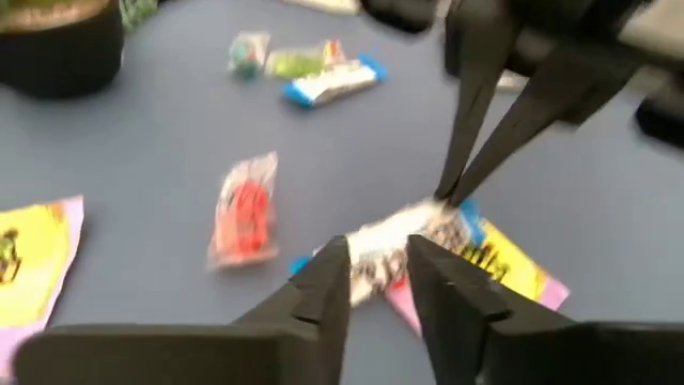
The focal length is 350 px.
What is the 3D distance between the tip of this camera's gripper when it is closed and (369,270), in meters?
0.053

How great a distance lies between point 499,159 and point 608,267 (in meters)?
0.116

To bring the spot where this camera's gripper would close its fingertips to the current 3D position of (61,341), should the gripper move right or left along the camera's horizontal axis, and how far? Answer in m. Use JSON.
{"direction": "left", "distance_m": 0.038}

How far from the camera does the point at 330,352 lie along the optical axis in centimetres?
7.1

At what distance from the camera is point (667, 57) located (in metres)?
0.128

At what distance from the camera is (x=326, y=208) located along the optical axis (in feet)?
0.671

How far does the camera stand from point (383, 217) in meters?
0.204

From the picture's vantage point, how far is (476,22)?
0.466 feet

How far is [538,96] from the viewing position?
0.140m

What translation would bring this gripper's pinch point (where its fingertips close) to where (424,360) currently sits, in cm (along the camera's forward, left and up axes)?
(4.1, -2.5, -5.3)

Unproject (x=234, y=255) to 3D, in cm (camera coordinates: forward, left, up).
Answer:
(16.6, 5.3, -2.8)

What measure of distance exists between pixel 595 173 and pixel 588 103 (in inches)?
5.79

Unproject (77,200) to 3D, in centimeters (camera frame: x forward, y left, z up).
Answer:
(17.5, 13.7, -0.2)

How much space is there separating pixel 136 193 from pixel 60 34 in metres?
0.109

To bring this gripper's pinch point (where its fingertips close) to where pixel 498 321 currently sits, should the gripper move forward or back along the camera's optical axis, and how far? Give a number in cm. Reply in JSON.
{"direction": "back", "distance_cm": 5.2}

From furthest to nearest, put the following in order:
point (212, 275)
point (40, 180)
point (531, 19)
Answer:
point (40, 180) → point (212, 275) → point (531, 19)

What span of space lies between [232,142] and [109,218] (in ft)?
0.280

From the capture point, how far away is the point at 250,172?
0.205 meters

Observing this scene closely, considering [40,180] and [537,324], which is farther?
[40,180]

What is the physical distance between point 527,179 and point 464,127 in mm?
121

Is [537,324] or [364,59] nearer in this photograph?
[537,324]

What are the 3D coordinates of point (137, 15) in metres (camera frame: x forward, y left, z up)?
(0.332, 0.201, 0.175)

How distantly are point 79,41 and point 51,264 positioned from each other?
0.147 meters

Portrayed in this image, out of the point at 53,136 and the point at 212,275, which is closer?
the point at 212,275

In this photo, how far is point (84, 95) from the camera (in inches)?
9.80

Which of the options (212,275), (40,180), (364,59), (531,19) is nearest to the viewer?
(531,19)

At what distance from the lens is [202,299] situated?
6.25 inches
